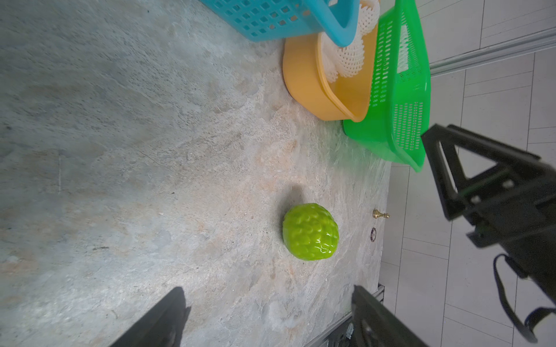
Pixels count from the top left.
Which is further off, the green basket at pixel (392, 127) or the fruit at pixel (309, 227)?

The green basket sits farther back.

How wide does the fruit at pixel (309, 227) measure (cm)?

Roughly 7.0 centimeters.

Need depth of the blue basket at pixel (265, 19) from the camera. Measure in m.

The camera is 0.174 meters from the blue basket at pixel (265, 19).

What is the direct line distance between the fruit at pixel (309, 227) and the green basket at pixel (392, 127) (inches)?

That's roughly 8.2 inches.

